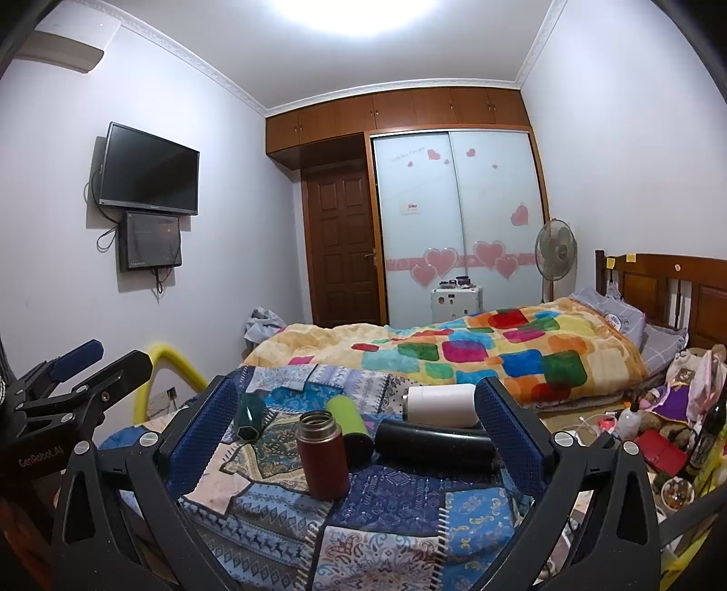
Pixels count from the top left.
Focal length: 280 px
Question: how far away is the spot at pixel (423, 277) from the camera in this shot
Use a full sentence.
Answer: The photo places the spot at pixel (423, 277) at a depth of 7.7ft.

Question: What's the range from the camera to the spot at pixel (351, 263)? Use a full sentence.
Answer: As far as I can tell, the spot at pixel (351, 263) is 10.1ft from the camera.

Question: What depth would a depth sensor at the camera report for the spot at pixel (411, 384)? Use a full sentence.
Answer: The depth at the spot at pixel (411, 384) is 2.5ft.

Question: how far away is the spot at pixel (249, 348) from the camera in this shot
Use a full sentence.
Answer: The camera sees the spot at pixel (249, 348) at a depth of 7.0ft.

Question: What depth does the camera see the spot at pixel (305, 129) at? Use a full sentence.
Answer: As far as I can tell, the spot at pixel (305, 129) is 7.6ft from the camera.

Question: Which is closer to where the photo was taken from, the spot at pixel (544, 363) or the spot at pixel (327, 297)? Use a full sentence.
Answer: Comparing how far the spot at pixel (544, 363) and the spot at pixel (327, 297) are from the camera, the nearer is the spot at pixel (544, 363).

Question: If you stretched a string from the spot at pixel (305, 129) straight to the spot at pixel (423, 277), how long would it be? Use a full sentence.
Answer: The spot at pixel (423, 277) lies at a distance from the spot at pixel (305, 129) of about 5.9ft.

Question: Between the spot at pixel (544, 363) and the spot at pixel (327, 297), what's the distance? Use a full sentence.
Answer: The Euclidean distance from the spot at pixel (544, 363) to the spot at pixel (327, 297) measures 8.7ft.

